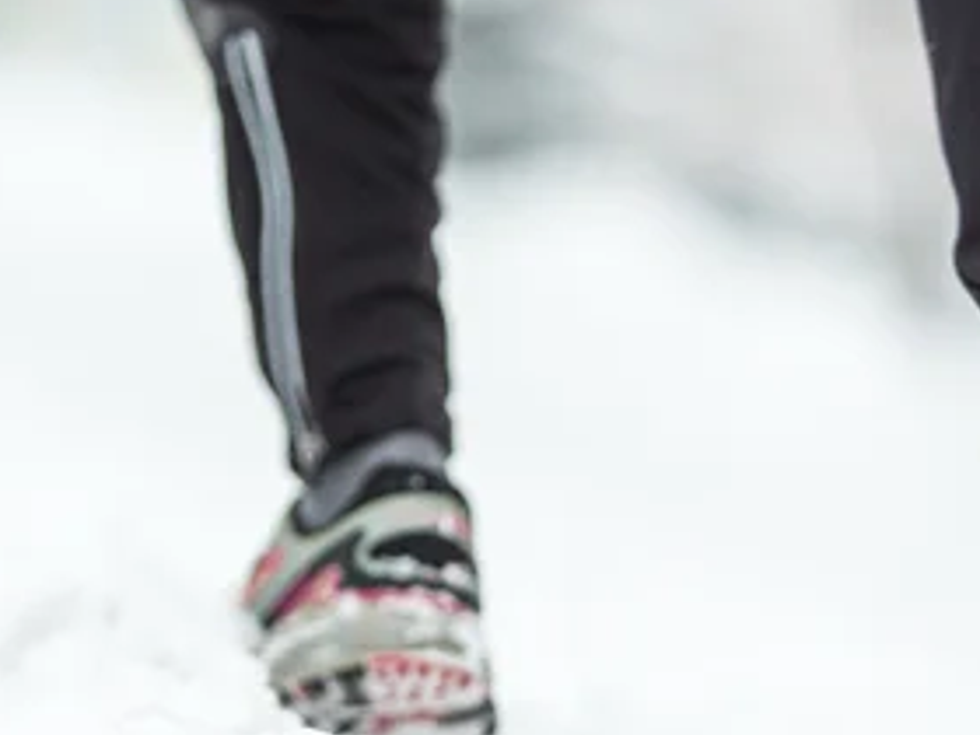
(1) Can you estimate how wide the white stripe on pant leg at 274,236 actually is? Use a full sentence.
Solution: The real width of the white stripe on pant leg at 274,236 is roughly 0.6 inches.
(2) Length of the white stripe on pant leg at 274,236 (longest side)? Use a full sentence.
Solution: The estimated length of the white stripe on pant leg at 274,236 is 8.0 inches.
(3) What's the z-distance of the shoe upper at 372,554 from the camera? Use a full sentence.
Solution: The shoe upper at 372,554 appears at a camera distance of 45.3 inches.
